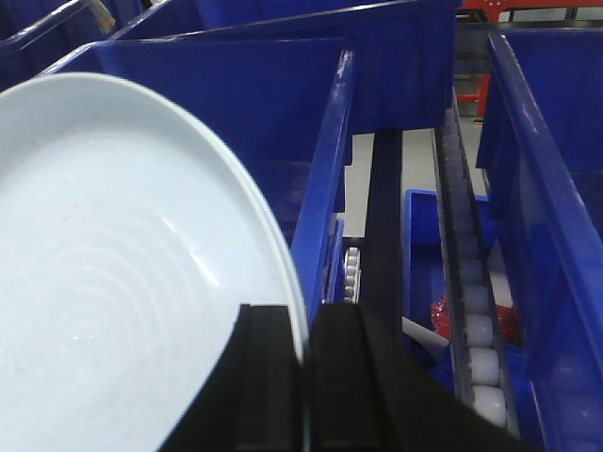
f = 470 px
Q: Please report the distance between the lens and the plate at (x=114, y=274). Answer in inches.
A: roughly 6.5 in
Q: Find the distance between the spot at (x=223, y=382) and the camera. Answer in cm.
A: roughly 8.4 cm
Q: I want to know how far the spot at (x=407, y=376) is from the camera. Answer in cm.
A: roughly 8.2 cm
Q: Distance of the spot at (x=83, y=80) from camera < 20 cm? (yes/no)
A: yes
